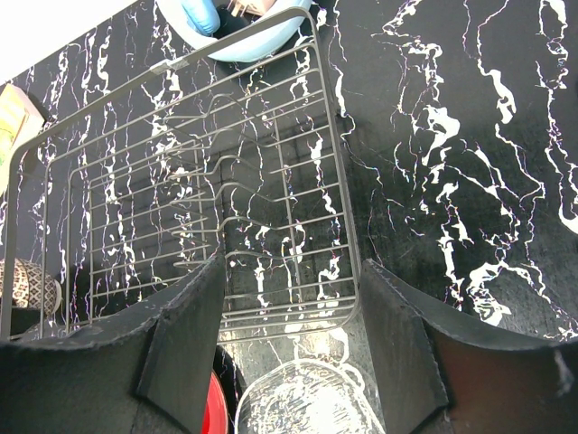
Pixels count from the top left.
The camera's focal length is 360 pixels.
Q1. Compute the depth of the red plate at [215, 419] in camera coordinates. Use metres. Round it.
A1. 0.36

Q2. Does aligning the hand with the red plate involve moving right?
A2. No

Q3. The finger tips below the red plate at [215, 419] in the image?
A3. No

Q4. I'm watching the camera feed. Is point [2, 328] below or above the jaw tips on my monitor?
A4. Below

